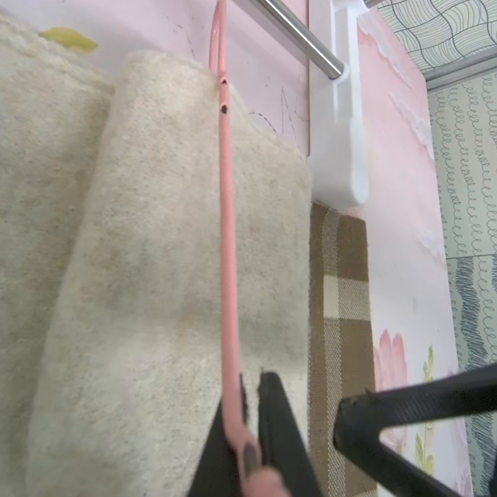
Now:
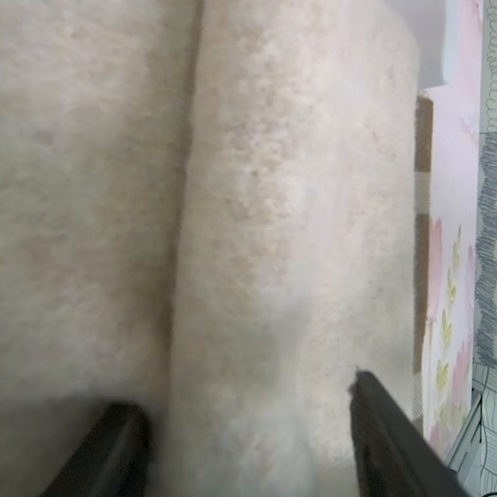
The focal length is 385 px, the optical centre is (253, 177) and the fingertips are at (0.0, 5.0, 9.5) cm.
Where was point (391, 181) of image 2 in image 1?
[273, 264]
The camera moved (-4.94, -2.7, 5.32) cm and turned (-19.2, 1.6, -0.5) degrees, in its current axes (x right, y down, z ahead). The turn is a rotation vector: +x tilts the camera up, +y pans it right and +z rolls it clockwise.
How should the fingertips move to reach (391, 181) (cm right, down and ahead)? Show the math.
Same point in image 1: (273, 264)
Lens distortion: small
With the camera's turn undone = (273, 264) rotated by (19.2, -1.6, 0.5) degrees = (262, 133)
Parallax in x = 262 - 391 = -129 px
Pixels from centre = 262 - 253 = 9 px
Depth = (focal length * move right - pixels from centre * move ahead) / parallax = (385 * (-4.94) - 9 * 5.32) / (-129) = (-1901.9 - 47.88) / (-129) = -1949.78 / (-129) = 15.1 cm
Right of the camera = (x - centre x) * depth / focal length = (391 - 253) * 15.1 / 385 = 5.4 cm
Down from the camera = (y - centre y) * depth / focal length = (181 - 177) * 15.1 / 385 = 0.2 cm
From the fingertips = (right, down, depth) - fingertips = (5.4, 0.2, 15.1) - (0.0, 5.0, 9.5) = (5.4, -4.8, 5.6) cm
If I closed now, would that point be between the fingertips? no
